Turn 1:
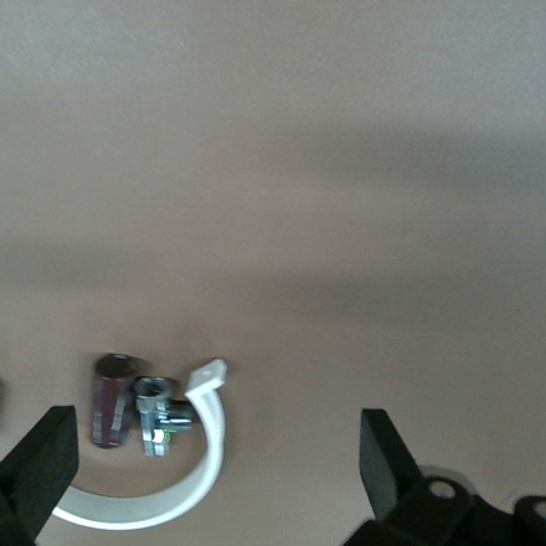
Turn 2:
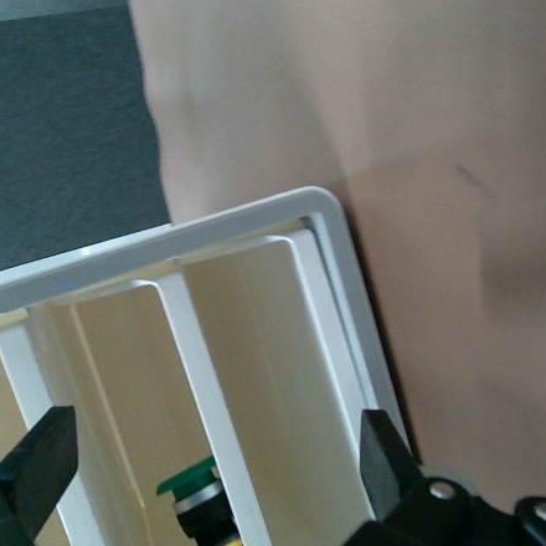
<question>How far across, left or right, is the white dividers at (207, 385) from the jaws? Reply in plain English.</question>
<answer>Best guess: 0.8 centimeters left.</answer>
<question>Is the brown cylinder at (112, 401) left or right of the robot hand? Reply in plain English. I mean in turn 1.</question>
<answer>Left, no doubt.</answer>
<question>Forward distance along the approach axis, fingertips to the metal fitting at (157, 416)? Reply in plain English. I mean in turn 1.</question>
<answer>About 17.1 centimeters along the axis.</answer>
